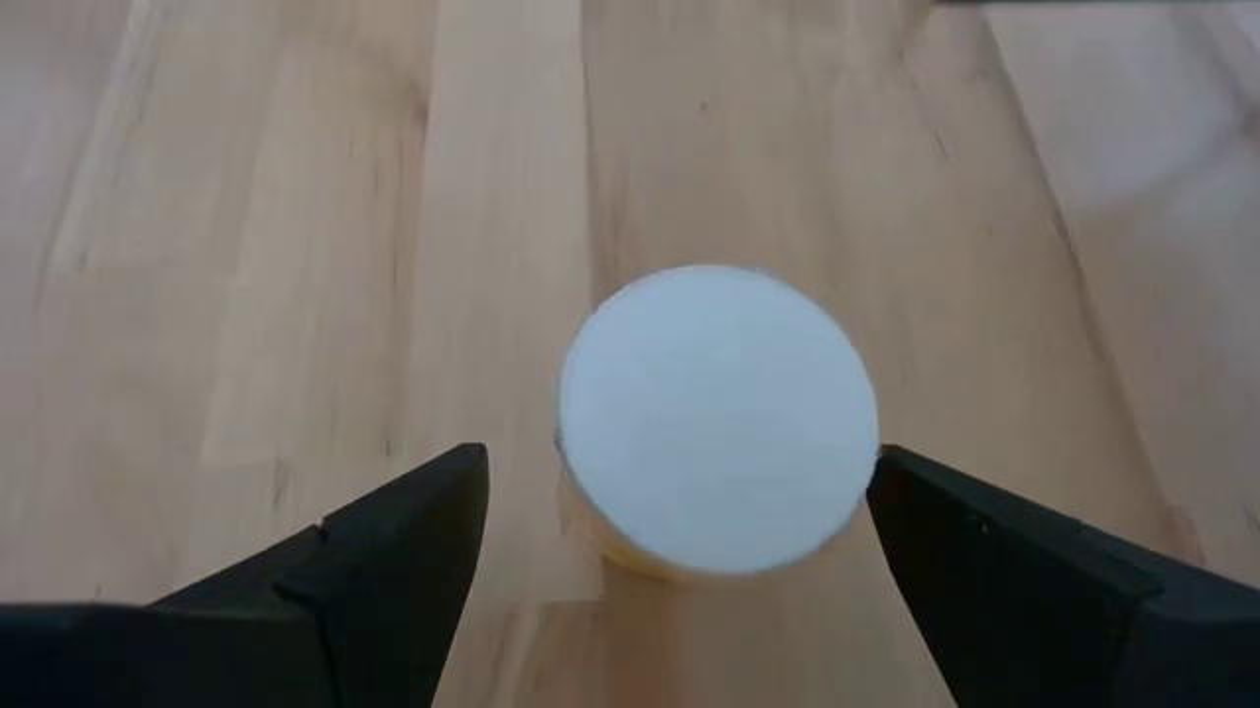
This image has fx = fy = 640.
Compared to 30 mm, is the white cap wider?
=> yep
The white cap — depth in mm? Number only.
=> 86
